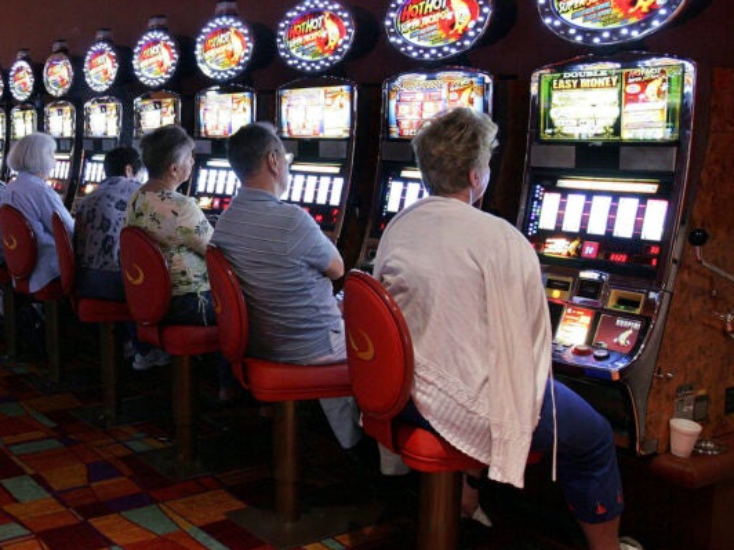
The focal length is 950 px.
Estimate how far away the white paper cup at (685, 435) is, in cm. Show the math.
Opposite edges: (685, 418), (685, 458)
Physical size ≈ 11.5 cm
Size in pixels = 458 - 418 = 40 px
Depth = focal length * physical size / size in pixels = 950 * 11.5 / 40 = 273.1 cm
